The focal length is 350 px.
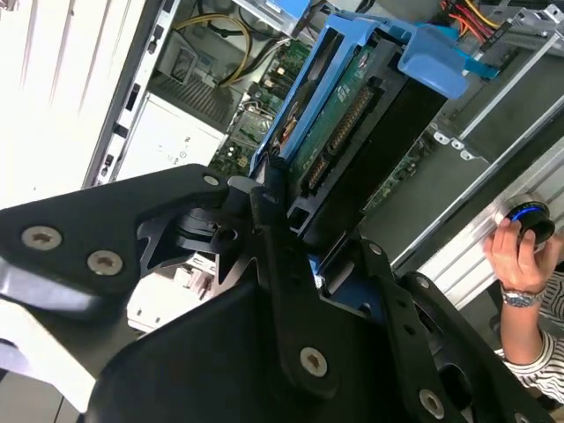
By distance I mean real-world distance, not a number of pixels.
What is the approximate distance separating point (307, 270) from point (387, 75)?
0.213ft

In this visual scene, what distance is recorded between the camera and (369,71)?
0.358 feet

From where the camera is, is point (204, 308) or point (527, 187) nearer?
point (204, 308)

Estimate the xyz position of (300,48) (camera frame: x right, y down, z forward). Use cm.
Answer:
(2.4, -19.6, 42.5)

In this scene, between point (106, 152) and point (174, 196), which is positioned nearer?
point (174, 196)

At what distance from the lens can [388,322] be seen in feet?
0.28

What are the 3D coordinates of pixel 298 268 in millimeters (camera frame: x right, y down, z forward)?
(4, 14, 86)

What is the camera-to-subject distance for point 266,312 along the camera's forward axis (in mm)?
73

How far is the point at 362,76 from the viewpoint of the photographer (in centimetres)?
11.3

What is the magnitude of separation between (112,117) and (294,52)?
0.23 m

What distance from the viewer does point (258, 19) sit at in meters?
0.42

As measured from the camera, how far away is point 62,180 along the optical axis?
1.802 feet

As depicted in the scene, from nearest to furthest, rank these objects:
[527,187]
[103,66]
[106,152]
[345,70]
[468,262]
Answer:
[345,70] < [106,152] < [103,66] < [527,187] < [468,262]

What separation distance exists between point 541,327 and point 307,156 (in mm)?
904

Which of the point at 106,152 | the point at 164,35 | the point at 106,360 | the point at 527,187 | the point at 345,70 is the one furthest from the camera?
the point at 527,187

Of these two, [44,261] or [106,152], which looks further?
[106,152]

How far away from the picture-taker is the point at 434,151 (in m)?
0.47

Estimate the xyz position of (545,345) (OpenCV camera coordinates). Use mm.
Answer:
(544, 280, 710)

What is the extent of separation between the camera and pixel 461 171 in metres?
0.38

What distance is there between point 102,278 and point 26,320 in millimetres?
15

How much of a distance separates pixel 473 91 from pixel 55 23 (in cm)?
54.0

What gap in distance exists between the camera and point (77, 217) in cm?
7.3

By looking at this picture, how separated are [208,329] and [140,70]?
289 mm
